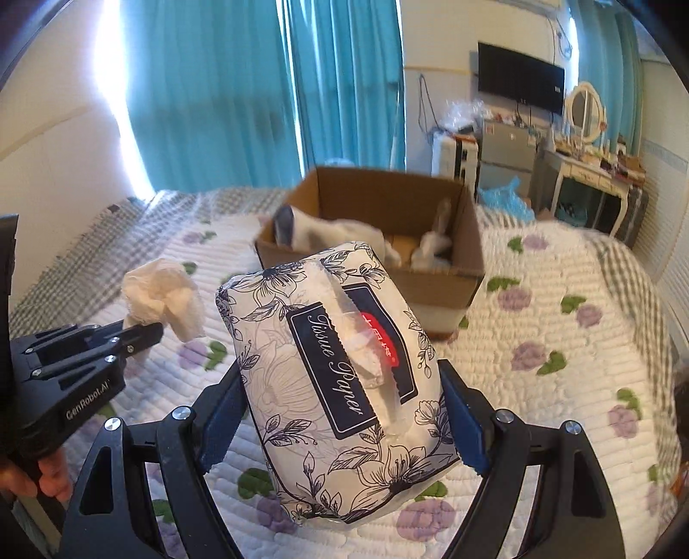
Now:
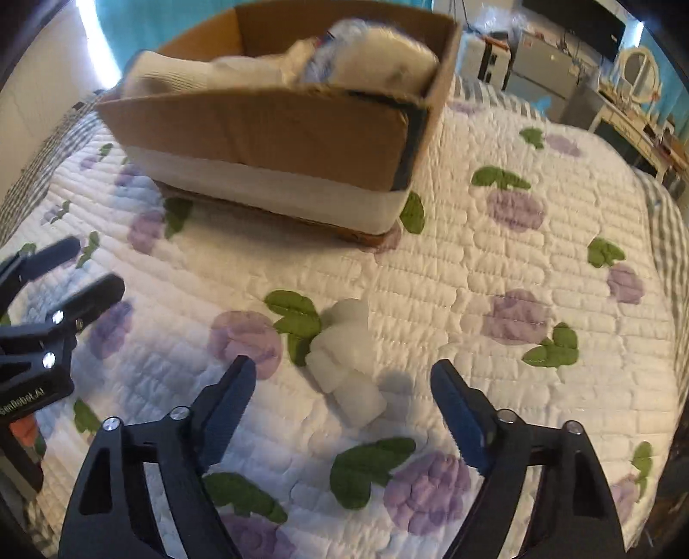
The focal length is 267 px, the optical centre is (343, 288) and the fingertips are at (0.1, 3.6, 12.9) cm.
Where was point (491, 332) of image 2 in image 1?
[517, 367]
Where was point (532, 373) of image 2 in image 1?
[543, 378]
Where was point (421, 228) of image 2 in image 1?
[468, 325]
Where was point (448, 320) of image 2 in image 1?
[494, 368]
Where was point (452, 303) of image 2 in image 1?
[493, 359]
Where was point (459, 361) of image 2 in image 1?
[506, 385]
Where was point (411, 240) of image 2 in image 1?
[464, 332]
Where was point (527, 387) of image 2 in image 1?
[543, 385]
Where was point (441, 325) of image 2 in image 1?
[491, 372]
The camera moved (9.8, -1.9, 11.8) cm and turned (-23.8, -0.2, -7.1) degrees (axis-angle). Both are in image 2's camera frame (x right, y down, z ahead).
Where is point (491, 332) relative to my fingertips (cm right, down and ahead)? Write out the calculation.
Match in image 1: (517, 367)
Lens distortion: too large to triangulate
Depth by eye ≈ 13.7 cm
Right of the camera ≈ 8.6 cm
Down from the camera ≈ 2.5 cm
Offset = (right, down, depth) − fingertips = (8.6, 2.5, 13.7) − (0.1, 3.6, 12.9) = (8.5, -1.1, 0.8) cm
Would the fingertips close on that exact spot? no
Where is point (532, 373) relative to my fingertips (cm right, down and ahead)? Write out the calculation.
Match in image 1: (543, 378)
Lens distortion: too large to triangulate
Depth by eye ≈ 11.5 cm
Right of the camera ≈ 10.5 cm
Down from the camera ≈ 4.7 cm
Offset = (right, down, depth) − fingertips = (10.5, 4.7, 11.5) − (0.1, 3.6, 12.9) = (10.4, 1.1, -1.4) cm
Would the fingertips close on that exact spot? no
